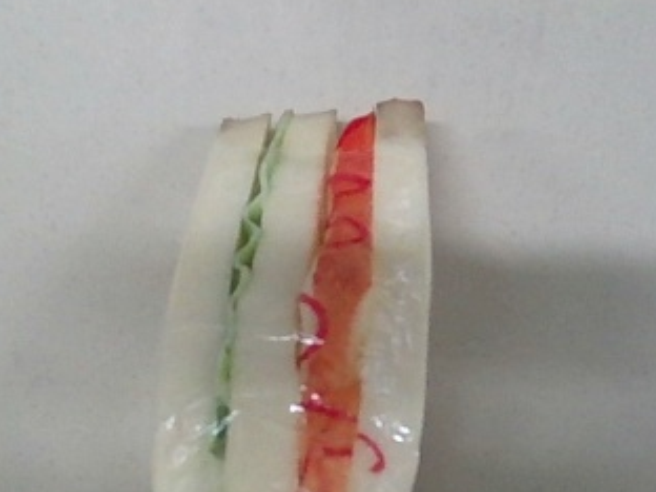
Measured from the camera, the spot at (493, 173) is 21.1 cm away.
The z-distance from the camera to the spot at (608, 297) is 21.4 cm.
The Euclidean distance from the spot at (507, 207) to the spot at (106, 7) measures 11.2 cm.
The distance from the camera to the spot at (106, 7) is 20.7 cm.
